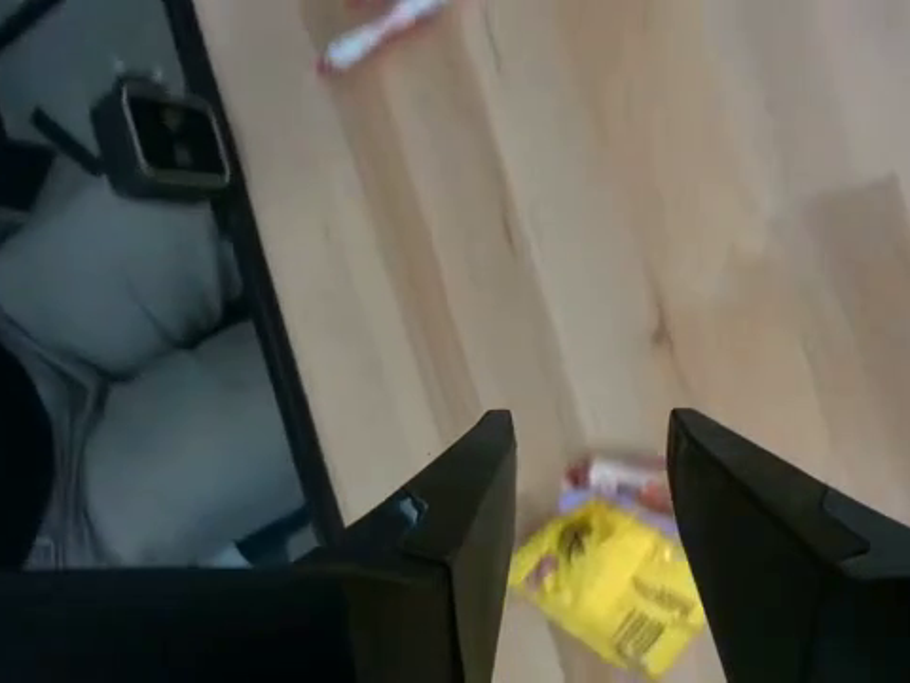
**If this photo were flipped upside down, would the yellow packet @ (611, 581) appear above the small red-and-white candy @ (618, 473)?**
yes

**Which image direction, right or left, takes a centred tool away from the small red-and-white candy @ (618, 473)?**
left

